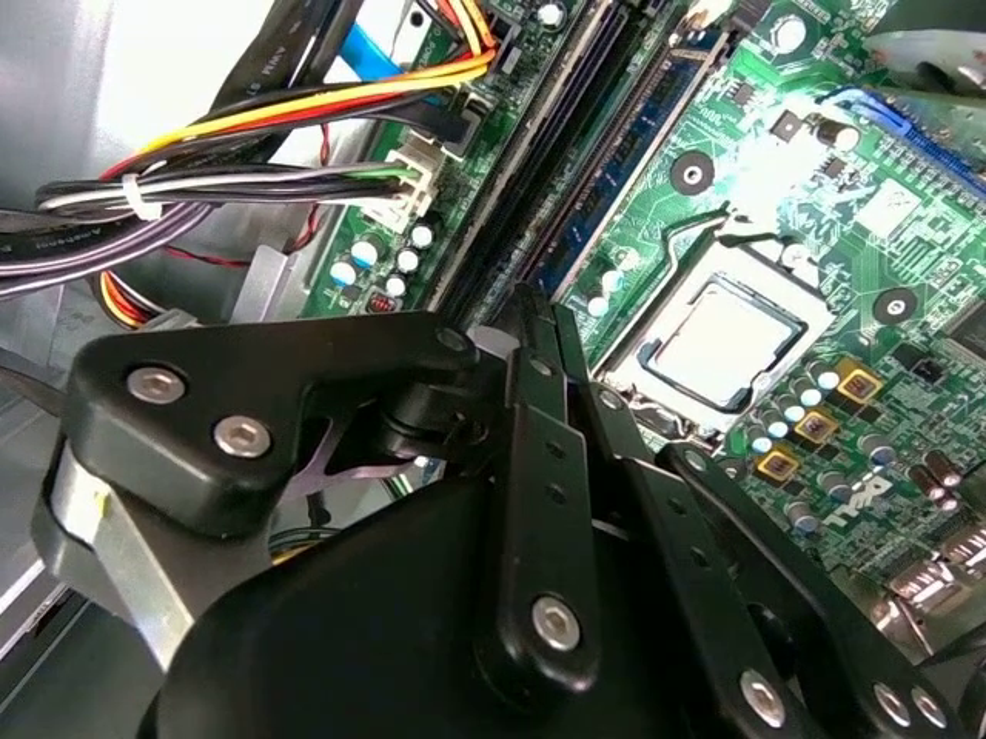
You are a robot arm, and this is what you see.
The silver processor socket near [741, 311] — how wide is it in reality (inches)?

I'd say 2.5 in.

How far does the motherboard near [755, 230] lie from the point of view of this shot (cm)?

Looks like 17.4 cm.

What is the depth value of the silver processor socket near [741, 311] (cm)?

18.2 cm from the camera.

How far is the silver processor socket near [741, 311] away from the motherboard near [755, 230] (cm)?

Somewhere around 2.4 cm.

